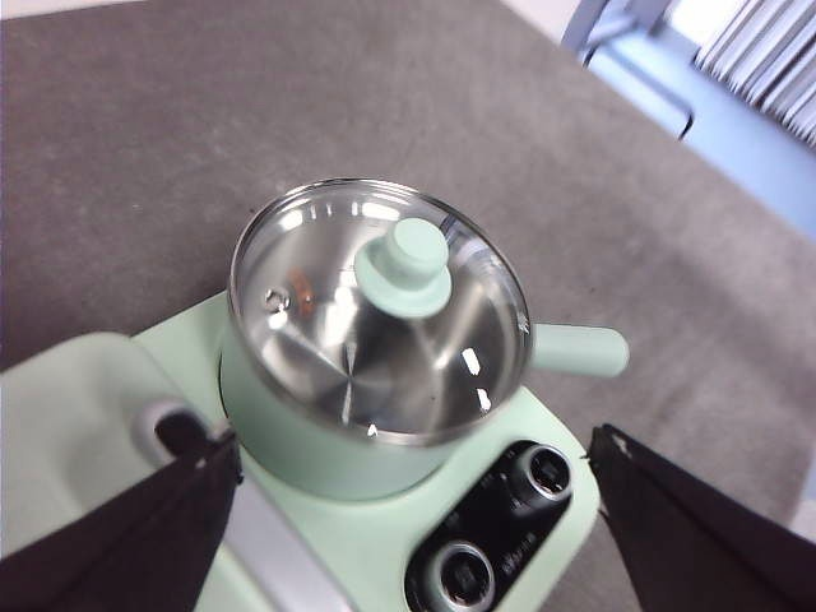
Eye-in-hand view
[request] What's the distance from my viewpoint to the lid at (409, 369) (cm)? Say it as you would aloud.
[reply] twenty-eight centimetres
